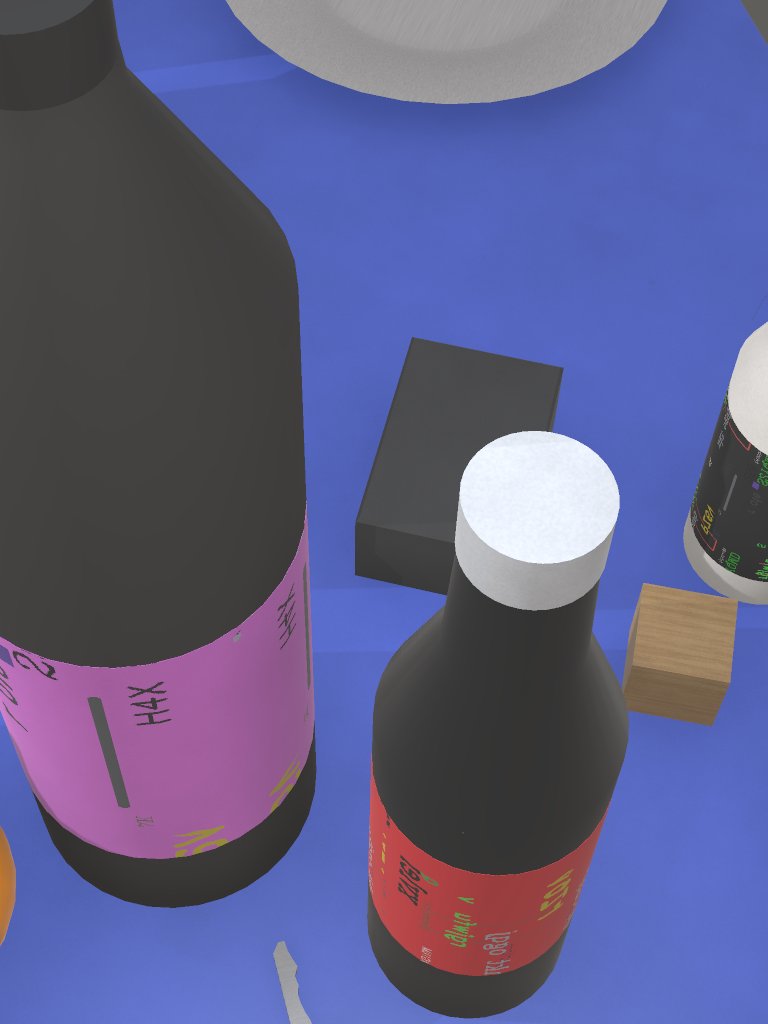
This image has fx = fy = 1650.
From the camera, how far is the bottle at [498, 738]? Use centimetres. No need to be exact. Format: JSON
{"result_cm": 35}
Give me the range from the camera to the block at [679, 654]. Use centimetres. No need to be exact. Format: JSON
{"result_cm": 52}
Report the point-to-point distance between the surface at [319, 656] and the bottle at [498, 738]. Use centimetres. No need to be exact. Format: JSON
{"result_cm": 20}
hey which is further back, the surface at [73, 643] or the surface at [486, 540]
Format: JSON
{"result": "surface at [73, 643]"}
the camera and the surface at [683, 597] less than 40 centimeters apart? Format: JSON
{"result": false}
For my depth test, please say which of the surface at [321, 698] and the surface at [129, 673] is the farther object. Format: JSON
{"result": "surface at [321, 698]"}
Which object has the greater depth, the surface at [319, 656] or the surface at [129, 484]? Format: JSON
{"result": "surface at [319, 656]"}
